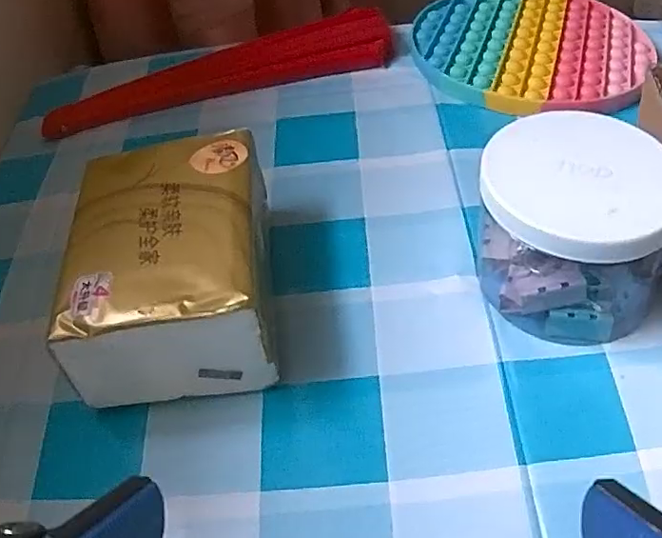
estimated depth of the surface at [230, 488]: 30 centimetres
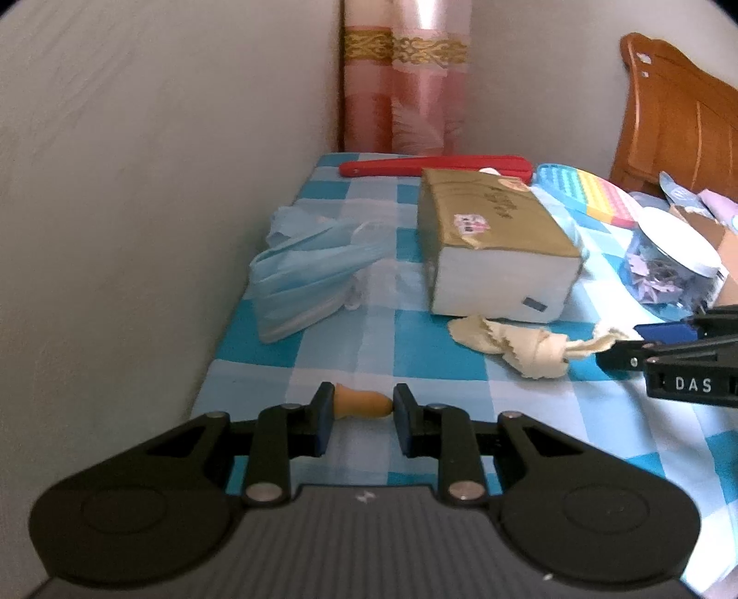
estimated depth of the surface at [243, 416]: 17 centimetres
